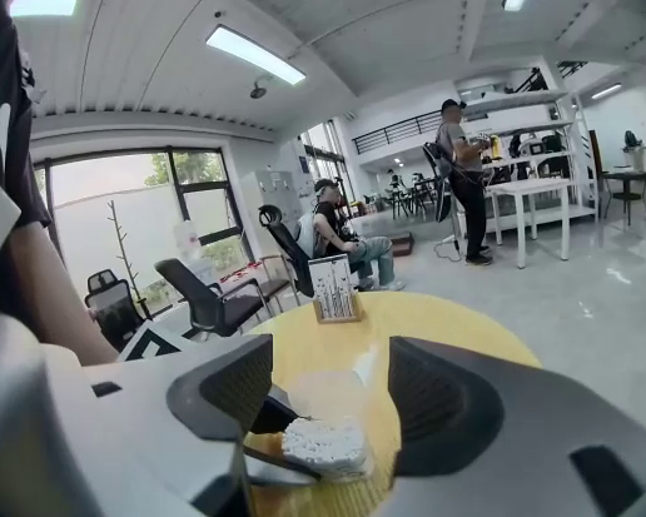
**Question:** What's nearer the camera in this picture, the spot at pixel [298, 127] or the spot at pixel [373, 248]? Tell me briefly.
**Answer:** the spot at pixel [373, 248]

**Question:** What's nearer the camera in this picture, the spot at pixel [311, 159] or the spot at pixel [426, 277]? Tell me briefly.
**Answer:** the spot at pixel [426, 277]

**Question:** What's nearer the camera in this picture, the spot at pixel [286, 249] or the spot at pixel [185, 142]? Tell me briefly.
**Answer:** the spot at pixel [286, 249]

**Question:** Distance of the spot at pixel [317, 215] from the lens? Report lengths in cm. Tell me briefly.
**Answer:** Around 136 centimeters.

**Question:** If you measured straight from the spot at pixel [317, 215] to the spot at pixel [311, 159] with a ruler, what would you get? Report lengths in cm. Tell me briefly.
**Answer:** Around 394 centimeters.

